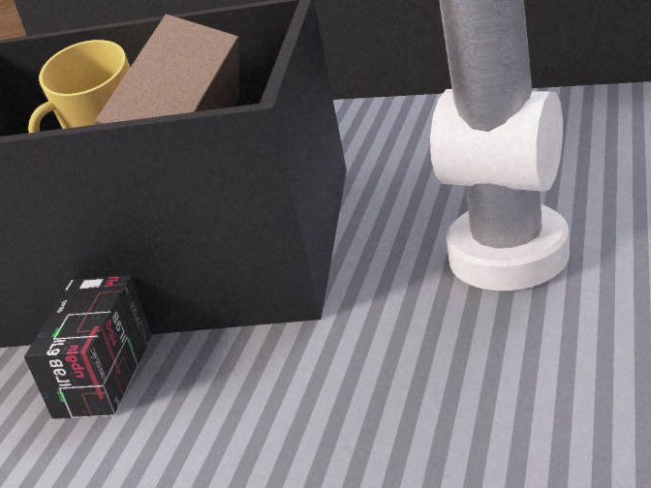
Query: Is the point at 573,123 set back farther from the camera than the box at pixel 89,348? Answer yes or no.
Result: Yes
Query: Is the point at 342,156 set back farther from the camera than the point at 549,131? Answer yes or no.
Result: Yes
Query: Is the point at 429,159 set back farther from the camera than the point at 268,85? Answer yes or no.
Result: Yes
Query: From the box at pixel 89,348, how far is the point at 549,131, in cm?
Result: ~43.9 centimeters
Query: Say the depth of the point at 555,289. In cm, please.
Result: ~85.0 centimeters
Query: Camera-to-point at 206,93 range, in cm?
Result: ~90.0 centimeters
